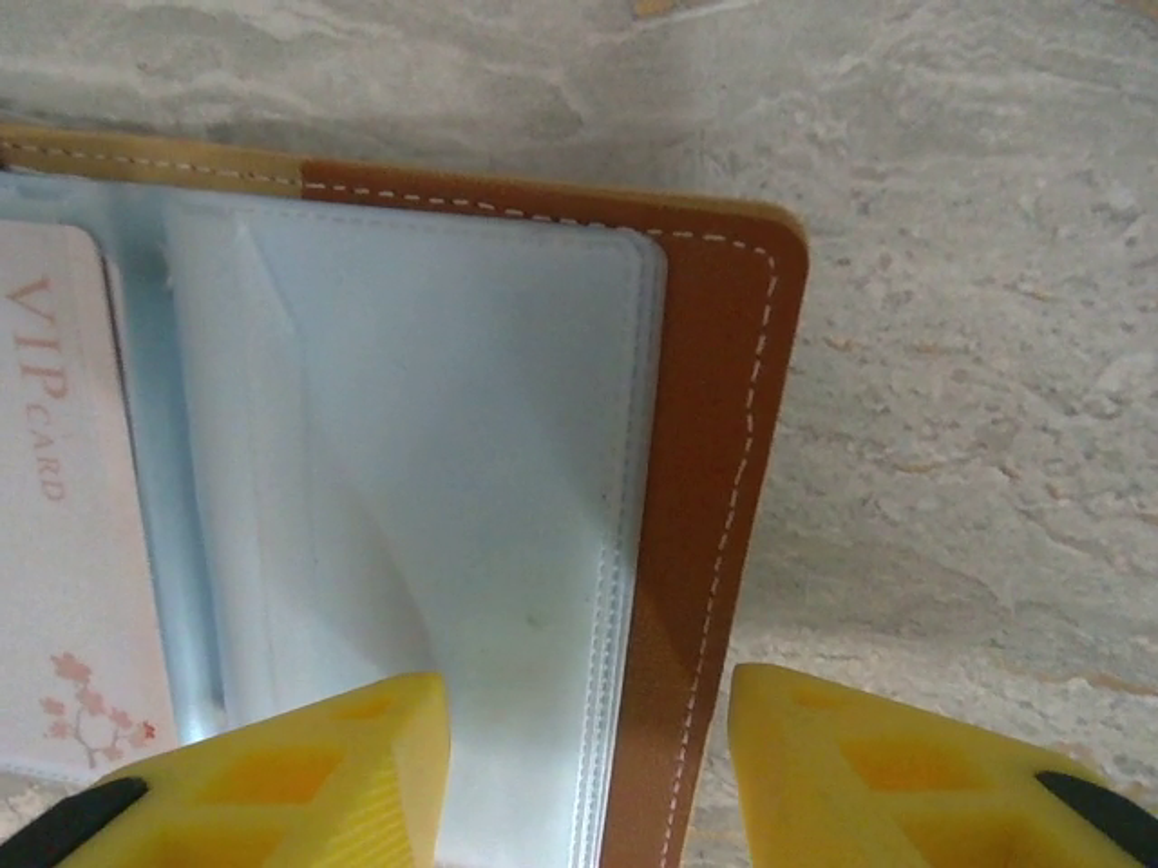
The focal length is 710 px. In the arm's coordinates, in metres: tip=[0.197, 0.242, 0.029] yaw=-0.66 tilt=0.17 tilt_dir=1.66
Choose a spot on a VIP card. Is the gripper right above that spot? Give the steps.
VIP card: pixel (55, 507)
Where the gripper would land: (594, 670)
Offset right in the image ≈ -0.076 m
Offset up in the image ≈ 0.025 m
Image right, in the arm's axes = (cos(yaw), sin(yaw)) = (cos(-0.66), sin(-0.66)) = (0.790, -0.613)
Image up, in the arm's axes = (-sin(yaw), cos(yaw)) = (0.613, 0.790)
Move = offset right × image right + offset up × image up = -0.076 × (0.790, -0.613) + 0.025 × (0.613, 0.790) = (-0.045, 0.066) m
Target = tip + move = (0.197, 0.242) + (-0.045, 0.066) = (0.152, 0.308) m
Distance to move = √((-0.045)² + 0.066²) = 0.080 m
Lined up (within 0.02 m)? 0.080 ≥ 0.02, so no
